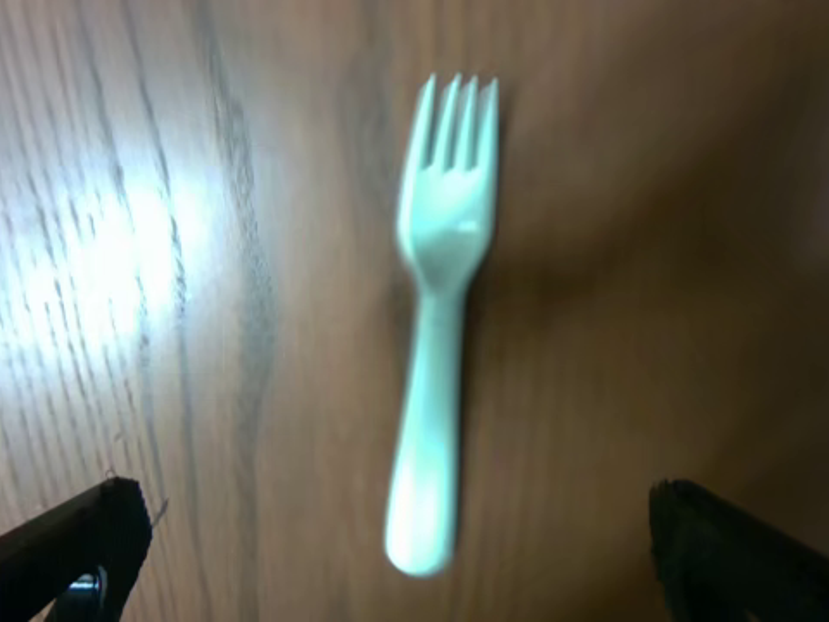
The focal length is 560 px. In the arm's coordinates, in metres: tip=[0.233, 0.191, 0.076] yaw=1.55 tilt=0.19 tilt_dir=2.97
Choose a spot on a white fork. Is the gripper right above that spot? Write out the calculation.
White fork: at (448, 184)
Where the gripper would land: (382, 343)
Gap right in the picture ≈ 0.019 m
Gap up in the picture ≈ 0.050 m
Picture right, in the arm's axes = (cos(yaw), sin(yaw)) = (cos(1.55), sin(1.55)) = (0.021, 1.000)
Picture up, in the arm's axes = (-sin(yaw), cos(yaw)) = (-1.000, 0.021)
Move = gap right · picture right + gap up · picture up = 0.019 · (0.021, 1.000) + 0.050 · (-1.000, 0.021) = (-0.050, 0.020) m
New position = tip + move = (0.233, 0.191) + (-0.050, 0.020) = (0.183, 0.211) m
Length of the move = √((-0.050)² + 0.020²) = 0.054 m
Lined up (within 0.02 m)? 0.054 ≥ 0.02, so no
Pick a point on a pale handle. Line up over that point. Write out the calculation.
Pale handle: at (420, 520)
Where the gripper would land: (382, 343)
Gap right in the picture ≈ 0.013 m
Gap up in the picture ≈ -0.064 m
Picture right, in the arm's axes = (cos(yaw), sin(yaw)) = (cos(1.55), sin(1.55)) = (0.021, 1.000)
Picture up, in the arm's axes = (-sin(yaw), cos(yaw)) = (-1.000, 0.021)
Move = gap right · picture right + gap up · picture up = 0.013 · (0.021, 1.000) + (-0.064) · (-1.000, 0.021) = (0.064, 0.012) m
New position = tip + move = (0.233, 0.191) + (0.064, 0.012) = (0.297, 0.203) m
Length of the move = √(0.064² + 0.012²) = 0.065 m
Lined up before moving (within 0.02 m)? 0.065 ≥ 0.02, so no
